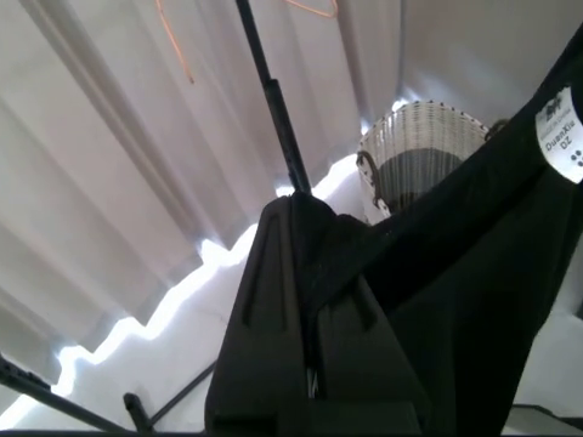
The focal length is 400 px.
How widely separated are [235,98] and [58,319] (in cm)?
87.9

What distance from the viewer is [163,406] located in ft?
3.763

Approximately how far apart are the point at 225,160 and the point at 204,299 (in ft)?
1.574

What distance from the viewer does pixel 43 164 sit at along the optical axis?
0.925 meters

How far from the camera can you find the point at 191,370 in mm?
1203

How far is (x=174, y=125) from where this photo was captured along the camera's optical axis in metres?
1.101

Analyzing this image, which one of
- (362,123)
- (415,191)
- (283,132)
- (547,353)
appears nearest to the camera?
(283,132)

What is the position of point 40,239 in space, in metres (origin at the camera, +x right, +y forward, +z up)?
(-0.682, 1.020, -0.058)

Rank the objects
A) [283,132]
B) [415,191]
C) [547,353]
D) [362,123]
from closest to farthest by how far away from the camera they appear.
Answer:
[283,132] → [547,353] → [415,191] → [362,123]

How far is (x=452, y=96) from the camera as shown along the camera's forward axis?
5.414 ft

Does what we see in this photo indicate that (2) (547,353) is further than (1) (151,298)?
No

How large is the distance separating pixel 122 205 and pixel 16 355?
0.543 m

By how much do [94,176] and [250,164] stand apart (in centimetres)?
53.0

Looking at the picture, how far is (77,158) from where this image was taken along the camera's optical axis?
3.179 feet

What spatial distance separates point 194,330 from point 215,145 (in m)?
0.610

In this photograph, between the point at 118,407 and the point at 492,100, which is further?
the point at 492,100

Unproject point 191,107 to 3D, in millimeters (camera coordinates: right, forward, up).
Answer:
(-289, 1118, 319)

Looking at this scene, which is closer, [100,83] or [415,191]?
[100,83]

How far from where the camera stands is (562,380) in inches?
38.75

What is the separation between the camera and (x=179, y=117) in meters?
1.104

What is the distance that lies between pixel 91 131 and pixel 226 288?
0.676m

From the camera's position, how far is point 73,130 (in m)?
0.931

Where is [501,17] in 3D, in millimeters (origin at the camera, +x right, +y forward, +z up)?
(685, 1361, 662)
